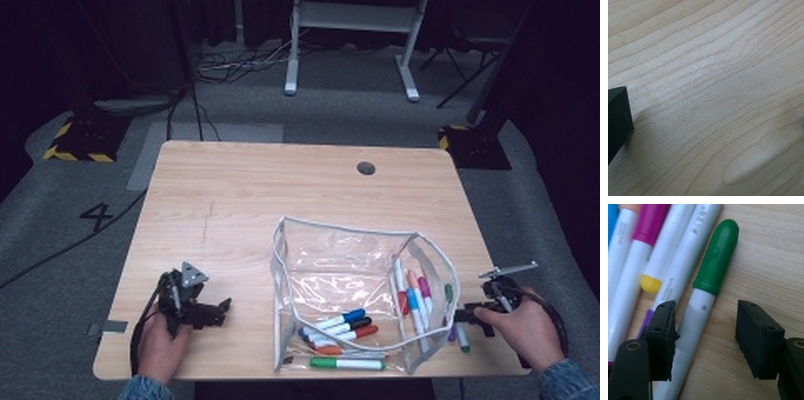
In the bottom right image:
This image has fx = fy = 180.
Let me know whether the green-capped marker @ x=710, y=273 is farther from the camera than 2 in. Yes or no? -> yes
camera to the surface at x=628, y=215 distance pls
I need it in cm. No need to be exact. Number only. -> 12
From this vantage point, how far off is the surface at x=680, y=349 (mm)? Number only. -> 105
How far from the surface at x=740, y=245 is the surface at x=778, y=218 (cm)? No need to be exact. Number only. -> 3
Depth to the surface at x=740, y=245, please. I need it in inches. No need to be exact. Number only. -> 5
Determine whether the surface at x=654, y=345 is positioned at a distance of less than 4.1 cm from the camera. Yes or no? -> no
